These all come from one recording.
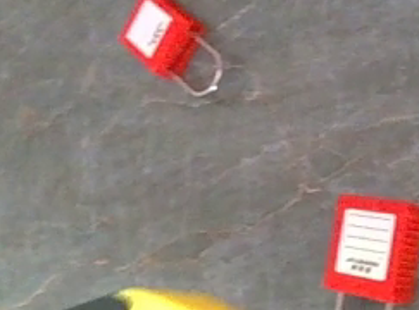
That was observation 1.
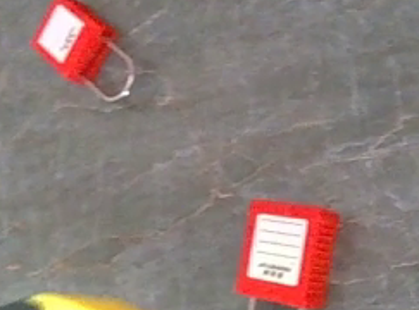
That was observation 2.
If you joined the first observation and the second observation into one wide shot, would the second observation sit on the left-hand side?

no

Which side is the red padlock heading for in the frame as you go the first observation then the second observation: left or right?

left

